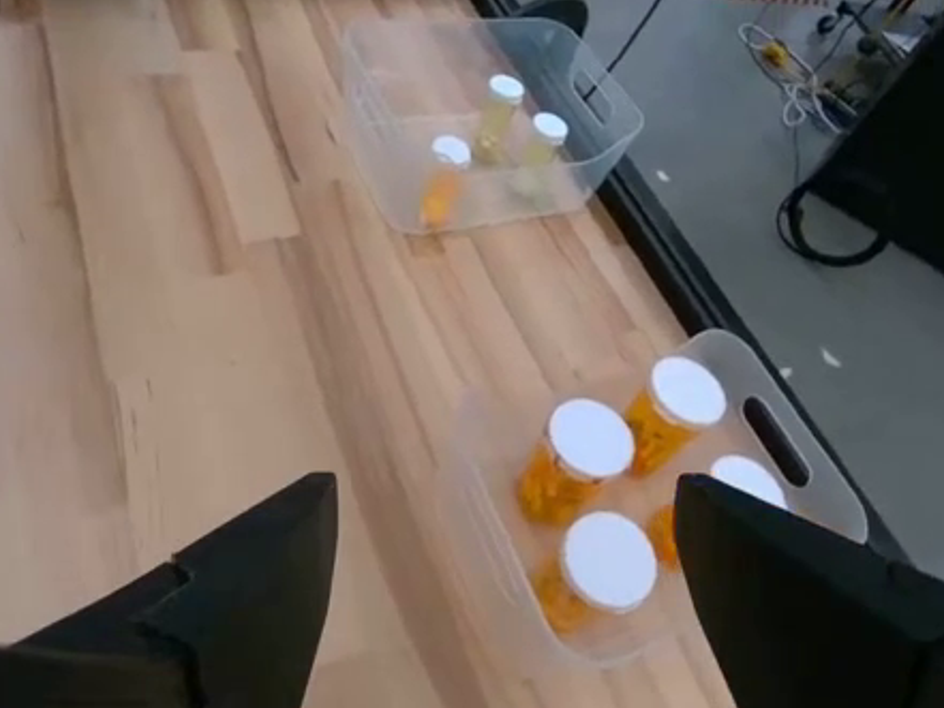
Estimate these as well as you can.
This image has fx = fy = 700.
the white cap seen at x=608, y=559, width
Give it in centimeters. A rough figure will do. Use a full sentence.
The breadth of the white cap seen at x=608, y=559 is about 5 cm.
I'm wondering whether the bottle seen at x=585, y=450 is less wide than 6 cm.
yes
depth of the white cap seen at x=608, y=559
Give it in centimeters. A rough figure will do. Use a full sentence.
The scene depth at the white cap seen at x=608, y=559 is 32 cm.
For this image, determine the depth of the bottle seen at x=585, y=450. Give it in centimeters. A rough figure will do. Use a full sentence.
The estimated depth of the bottle seen at x=585, y=450 from the camera is 34 cm.
